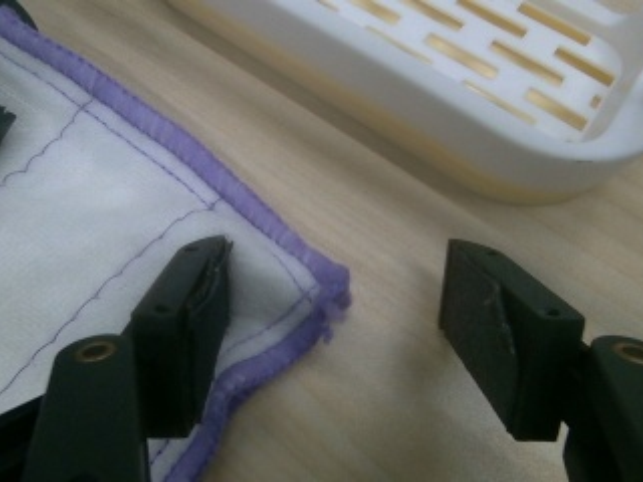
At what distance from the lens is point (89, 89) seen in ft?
0.33

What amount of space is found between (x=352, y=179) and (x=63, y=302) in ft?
0.26

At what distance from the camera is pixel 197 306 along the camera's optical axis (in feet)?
0.23

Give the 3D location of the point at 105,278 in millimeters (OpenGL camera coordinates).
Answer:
(-45, -8, -89)

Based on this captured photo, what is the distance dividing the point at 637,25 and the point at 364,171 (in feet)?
0.27

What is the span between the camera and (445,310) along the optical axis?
0.11 m

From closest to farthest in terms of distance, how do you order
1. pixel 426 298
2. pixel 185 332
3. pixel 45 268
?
pixel 185 332 < pixel 45 268 < pixel 426 298

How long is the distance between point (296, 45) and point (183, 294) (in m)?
0.08

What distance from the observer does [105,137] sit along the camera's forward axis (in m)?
0.10

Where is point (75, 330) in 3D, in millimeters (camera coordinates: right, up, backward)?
(-50, -18, -85)

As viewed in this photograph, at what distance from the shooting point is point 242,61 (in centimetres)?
13.4

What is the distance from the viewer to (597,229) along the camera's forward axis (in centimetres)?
12.4

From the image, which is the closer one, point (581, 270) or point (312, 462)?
point (312, 462)

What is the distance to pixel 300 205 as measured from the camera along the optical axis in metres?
0.12

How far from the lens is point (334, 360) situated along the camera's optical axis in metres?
0.11

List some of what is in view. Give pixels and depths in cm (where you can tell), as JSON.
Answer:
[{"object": "rack", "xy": [473, 91]}, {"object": "cloth", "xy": [51, 250], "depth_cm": 8.9}]

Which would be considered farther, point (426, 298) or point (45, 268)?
point (426, 298)

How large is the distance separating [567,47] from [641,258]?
6.2cm
